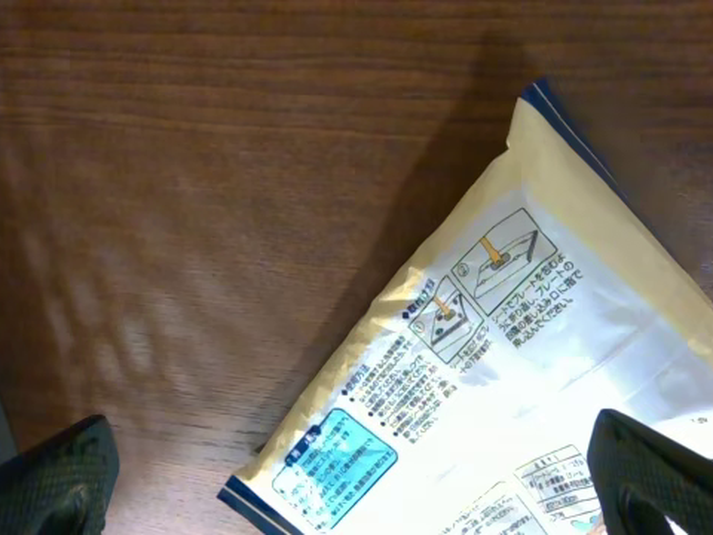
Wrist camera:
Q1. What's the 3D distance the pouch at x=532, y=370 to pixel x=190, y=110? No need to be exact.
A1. roughly 0.15 m

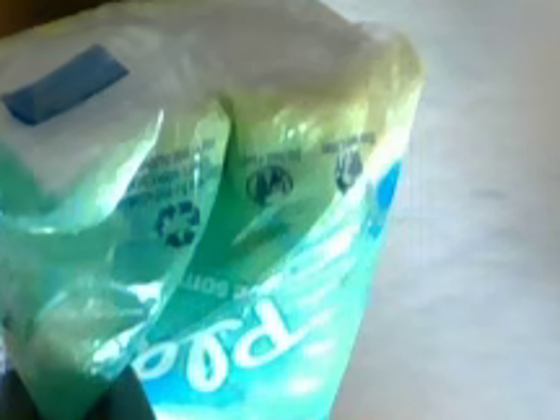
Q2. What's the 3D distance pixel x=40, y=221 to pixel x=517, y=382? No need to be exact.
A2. roughly 0.19 m

